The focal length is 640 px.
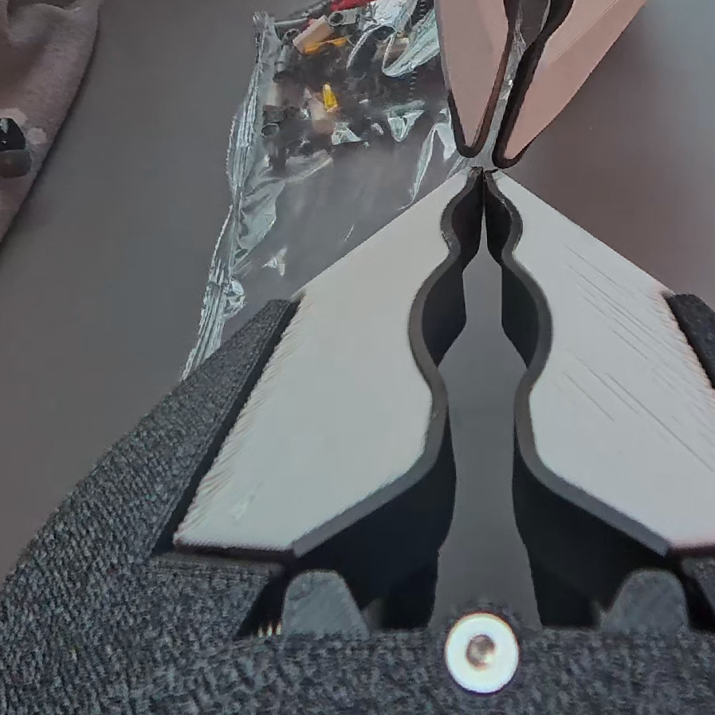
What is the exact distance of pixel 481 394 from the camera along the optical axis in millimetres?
186

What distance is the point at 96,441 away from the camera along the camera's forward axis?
0.741ft

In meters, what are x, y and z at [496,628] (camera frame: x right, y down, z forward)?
(0.013, 0.022, 0.059)

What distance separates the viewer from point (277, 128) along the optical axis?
252mm

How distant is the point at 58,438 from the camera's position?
0.23 m

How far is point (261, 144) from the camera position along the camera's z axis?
0.824ft

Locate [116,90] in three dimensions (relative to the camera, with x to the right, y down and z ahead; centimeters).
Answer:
(-10.3, -12.1, 29.1)

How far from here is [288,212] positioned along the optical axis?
0.770 feet

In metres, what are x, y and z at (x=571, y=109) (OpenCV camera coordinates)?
(0.076, -0.090, 0.209)

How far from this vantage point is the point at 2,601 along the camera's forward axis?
2.83 inches

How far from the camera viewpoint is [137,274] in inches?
9.71

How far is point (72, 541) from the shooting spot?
75 mm
